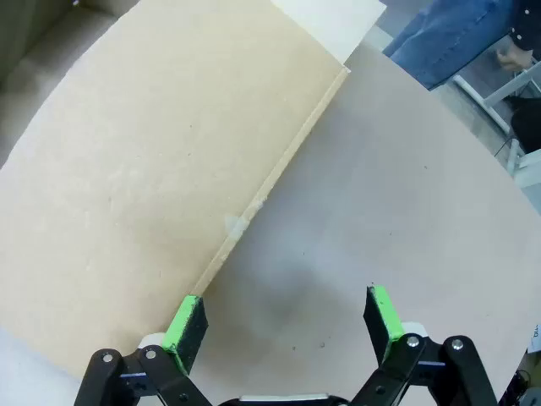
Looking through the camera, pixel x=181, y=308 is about 131 mm away.
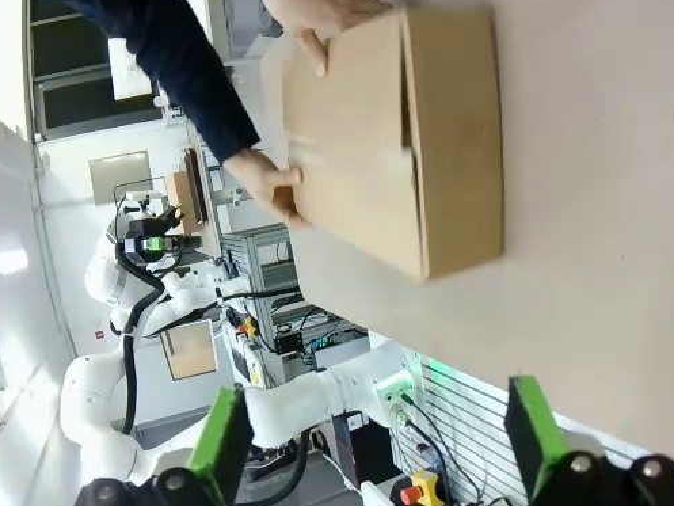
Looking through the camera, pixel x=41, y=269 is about 4646 mm away.
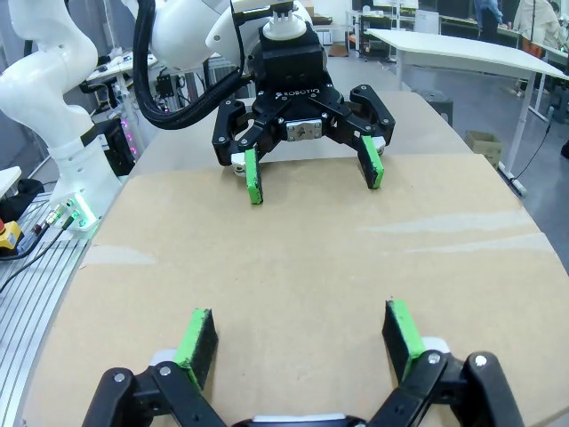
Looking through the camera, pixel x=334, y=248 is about 188 mm away.
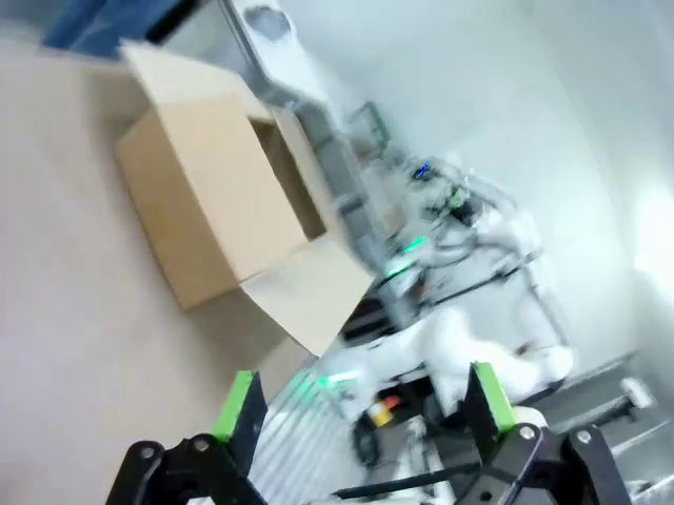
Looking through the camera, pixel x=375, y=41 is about 2875 mm away.
